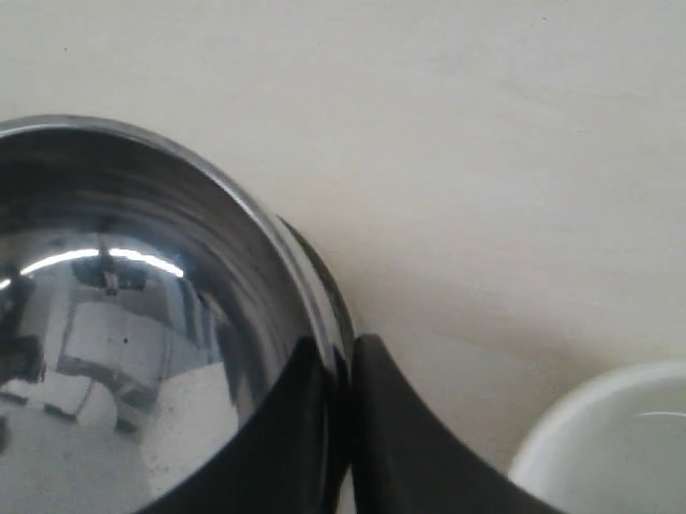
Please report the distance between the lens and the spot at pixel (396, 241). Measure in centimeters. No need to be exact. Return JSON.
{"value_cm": 24}

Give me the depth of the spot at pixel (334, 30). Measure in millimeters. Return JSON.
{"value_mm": 259}

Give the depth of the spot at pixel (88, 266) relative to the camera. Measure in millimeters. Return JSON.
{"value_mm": 152}

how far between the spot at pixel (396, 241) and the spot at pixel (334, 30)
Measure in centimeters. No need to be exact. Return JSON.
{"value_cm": 11}

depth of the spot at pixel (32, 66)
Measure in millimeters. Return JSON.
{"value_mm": 307}

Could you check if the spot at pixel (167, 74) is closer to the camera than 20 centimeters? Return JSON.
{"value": false}

